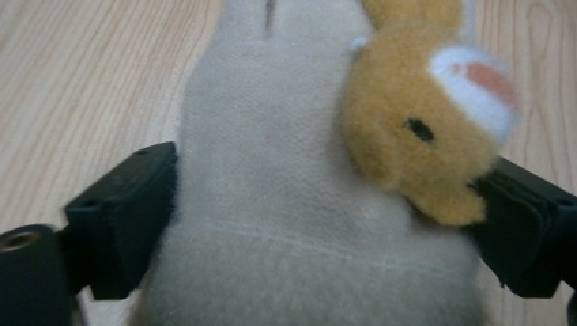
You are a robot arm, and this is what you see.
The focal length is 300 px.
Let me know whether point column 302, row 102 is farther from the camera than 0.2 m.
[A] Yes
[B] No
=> [B] No
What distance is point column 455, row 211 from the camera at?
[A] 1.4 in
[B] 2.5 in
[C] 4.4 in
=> [B] 2.5 in
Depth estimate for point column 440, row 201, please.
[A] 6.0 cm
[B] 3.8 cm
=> [A] 6.0 cm
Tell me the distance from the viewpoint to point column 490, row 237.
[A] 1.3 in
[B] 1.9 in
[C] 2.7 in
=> [C] 2.7 in
